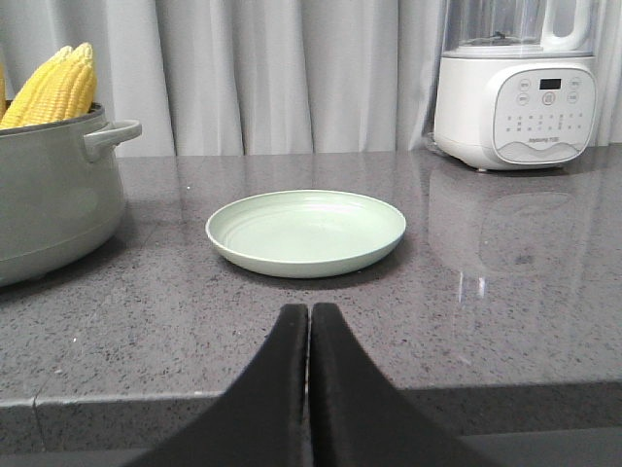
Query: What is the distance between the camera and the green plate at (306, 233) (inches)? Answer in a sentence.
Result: The estimated depth of the green plate at (306, 233) from the camera is 19.8 inches.
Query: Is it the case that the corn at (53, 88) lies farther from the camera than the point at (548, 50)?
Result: no
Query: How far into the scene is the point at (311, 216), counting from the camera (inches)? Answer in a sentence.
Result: The z-distance from the camera to the point at (311, 216) is 21.2 inches.
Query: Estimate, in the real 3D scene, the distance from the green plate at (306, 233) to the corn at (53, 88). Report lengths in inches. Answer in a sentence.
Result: The green plate at (306, 233) and the corn at (53, 88) are 11.2 inches apart.
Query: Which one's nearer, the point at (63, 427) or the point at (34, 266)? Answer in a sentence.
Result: The nearer to the camera, of the point at (63, 427) and the point at (34, 266), is the point at (63, 427).
